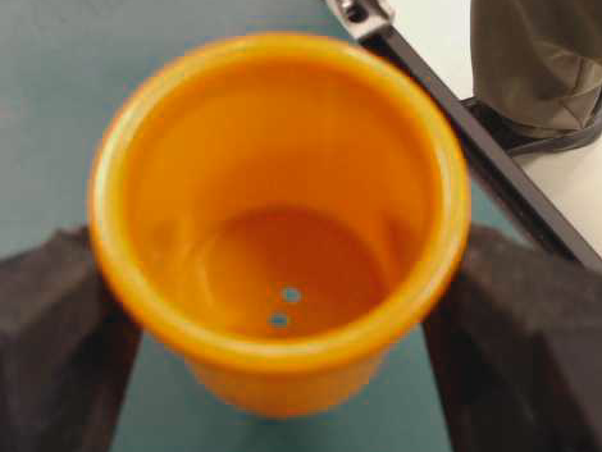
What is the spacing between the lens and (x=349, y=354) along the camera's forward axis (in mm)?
110

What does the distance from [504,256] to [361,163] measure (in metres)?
0.046

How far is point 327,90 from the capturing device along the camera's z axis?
0.144 meters

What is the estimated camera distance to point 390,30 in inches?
10.00

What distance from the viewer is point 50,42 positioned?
24.5 centimetres

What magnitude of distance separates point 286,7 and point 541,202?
9.7 cm

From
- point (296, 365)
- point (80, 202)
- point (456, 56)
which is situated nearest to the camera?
point (296, 365)

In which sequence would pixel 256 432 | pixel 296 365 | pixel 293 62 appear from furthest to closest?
pixel 256 432 → pixel 293 62 → pixel 296 365

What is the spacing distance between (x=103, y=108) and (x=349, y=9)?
8.2 cm

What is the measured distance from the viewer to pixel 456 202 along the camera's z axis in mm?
123

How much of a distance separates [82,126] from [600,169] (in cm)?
100.5

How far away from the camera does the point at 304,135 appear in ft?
0.508

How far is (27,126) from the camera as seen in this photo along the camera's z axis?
0.231m

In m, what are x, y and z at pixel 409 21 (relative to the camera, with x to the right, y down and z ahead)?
(0.164, -0.311, 1.232)

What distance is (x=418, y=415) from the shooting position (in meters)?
0.193

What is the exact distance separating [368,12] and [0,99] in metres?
0.114

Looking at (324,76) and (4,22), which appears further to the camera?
(4,22)

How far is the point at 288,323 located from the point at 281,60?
5.9 centimetres

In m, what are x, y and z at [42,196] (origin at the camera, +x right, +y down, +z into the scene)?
(-0.070, -0.008, 0.220)

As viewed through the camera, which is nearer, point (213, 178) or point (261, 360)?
point (261, 360)

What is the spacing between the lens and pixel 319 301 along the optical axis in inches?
6.76

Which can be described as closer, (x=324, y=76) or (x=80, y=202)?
(x=324, y=76)

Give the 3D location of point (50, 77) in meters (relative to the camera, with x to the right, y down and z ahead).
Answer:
(-0.075, -0.044, 0.239)
